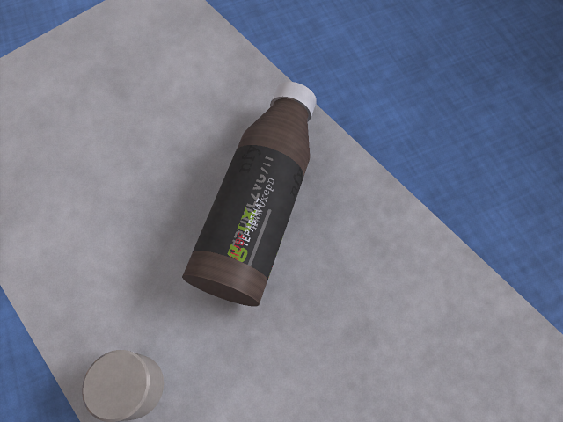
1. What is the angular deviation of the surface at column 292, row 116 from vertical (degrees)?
61
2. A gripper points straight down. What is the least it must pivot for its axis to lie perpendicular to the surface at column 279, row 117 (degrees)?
21
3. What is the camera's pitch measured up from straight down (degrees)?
23
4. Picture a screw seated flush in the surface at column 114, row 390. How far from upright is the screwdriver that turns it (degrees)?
0
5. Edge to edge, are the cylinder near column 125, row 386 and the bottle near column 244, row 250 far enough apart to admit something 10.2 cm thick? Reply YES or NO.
NO
